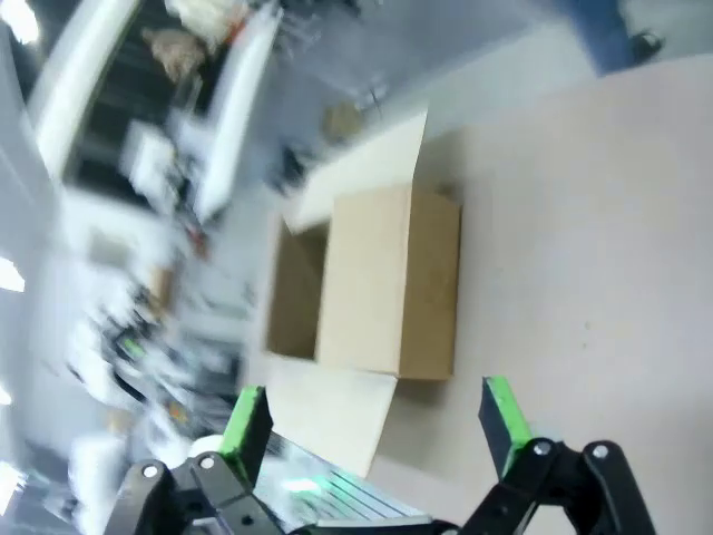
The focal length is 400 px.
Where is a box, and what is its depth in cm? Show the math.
Pixel: (390, 287)
Opposite edges: (383, 373), (397, 186)
Apparent size = √((397 − 383)² + (373 − 186)²) = 188 px
Actual size ≈ 23.9 cm
Depth = focal length × actual size ÷ apparent size = 400 × 23.9 ÷ 188 = 50.9 cm
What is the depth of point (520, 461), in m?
0.089
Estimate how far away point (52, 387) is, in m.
4.323
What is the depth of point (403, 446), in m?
0.572
